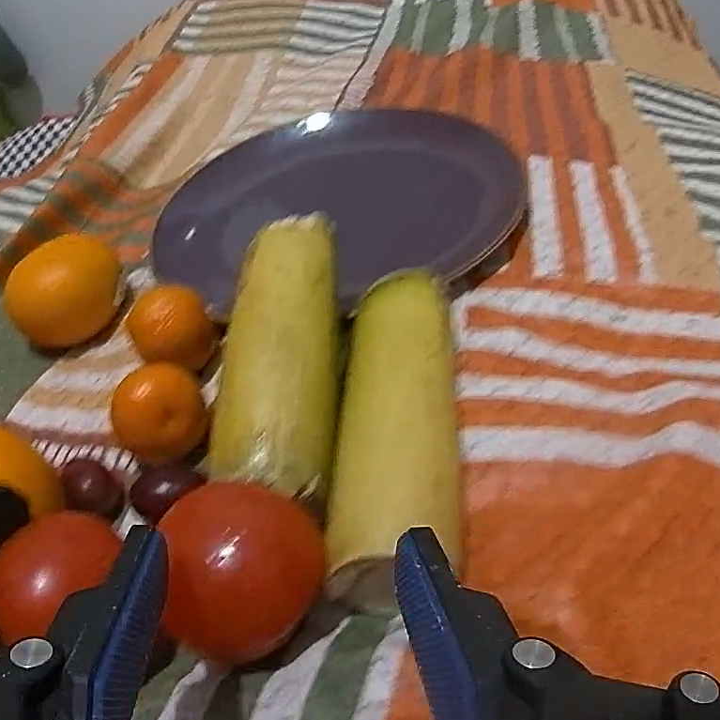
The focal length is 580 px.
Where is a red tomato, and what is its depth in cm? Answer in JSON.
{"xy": [240, 570], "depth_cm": 12.6}
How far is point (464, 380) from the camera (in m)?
0.188
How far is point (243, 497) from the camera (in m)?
0.139
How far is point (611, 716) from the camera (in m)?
0.063
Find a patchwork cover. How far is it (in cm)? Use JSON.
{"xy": [623, 438], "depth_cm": 15.6}
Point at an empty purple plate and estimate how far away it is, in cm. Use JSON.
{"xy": [389, 176], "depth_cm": 28.8}
